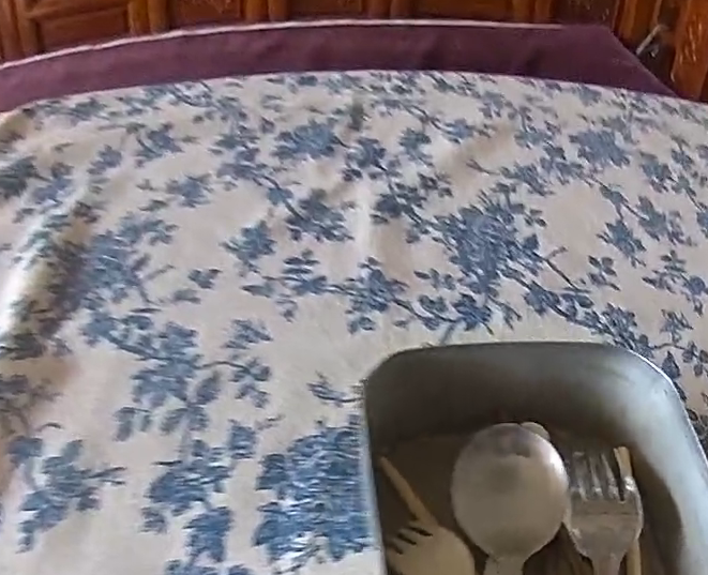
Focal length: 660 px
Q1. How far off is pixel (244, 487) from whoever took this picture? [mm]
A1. It's 260 mm away.

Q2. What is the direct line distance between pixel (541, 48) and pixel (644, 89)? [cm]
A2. Around 19.2 cm, point to point.

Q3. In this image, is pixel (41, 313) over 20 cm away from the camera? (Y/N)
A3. Y

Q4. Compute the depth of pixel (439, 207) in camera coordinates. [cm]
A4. It's 42.7 cm away.

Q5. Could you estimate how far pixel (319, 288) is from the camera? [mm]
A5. Around 358 mm.

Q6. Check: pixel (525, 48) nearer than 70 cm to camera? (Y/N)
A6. N

